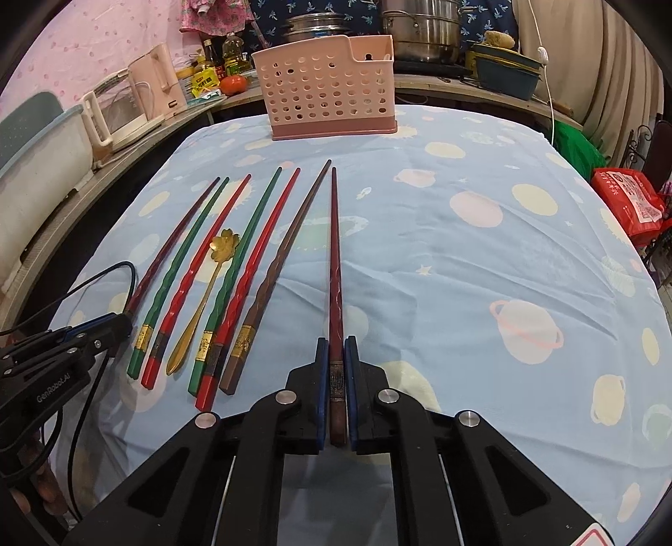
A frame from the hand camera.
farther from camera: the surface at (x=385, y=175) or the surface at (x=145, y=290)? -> the surface at (x=385, y=175)
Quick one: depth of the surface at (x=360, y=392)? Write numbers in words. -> three inches
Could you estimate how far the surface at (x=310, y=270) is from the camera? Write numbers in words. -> six inches
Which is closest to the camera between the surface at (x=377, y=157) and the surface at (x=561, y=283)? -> the surface at (x=561, y=283)
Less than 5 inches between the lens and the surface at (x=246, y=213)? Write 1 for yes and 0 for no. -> 0
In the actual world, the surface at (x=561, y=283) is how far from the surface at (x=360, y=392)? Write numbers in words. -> six inches
